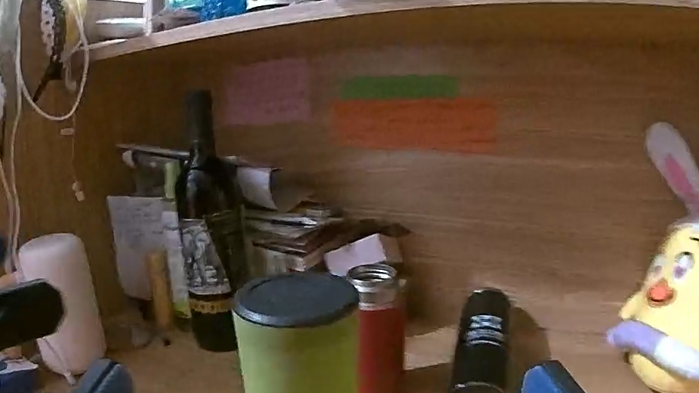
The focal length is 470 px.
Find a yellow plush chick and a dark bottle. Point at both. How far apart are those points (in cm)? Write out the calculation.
Yellow plush chick: pixel (697, 305), depth ≈ 31.2 cm
Dark bottle: pixel (206, 196), depth ≈ 48.9 cm
Gap in the image plane ≈ 46.9 cm
Depth gap = 48.9 - 31.2 = 17.7 cm
Total distance = √(gap in the image plane² + depth gap²) = √(46.9² + 17.7²) = 50.1 cm
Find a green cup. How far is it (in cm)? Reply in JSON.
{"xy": [294, 322], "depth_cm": 20.9}
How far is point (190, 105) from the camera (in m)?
0.473
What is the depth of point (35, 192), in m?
0.478
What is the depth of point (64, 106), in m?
0.498
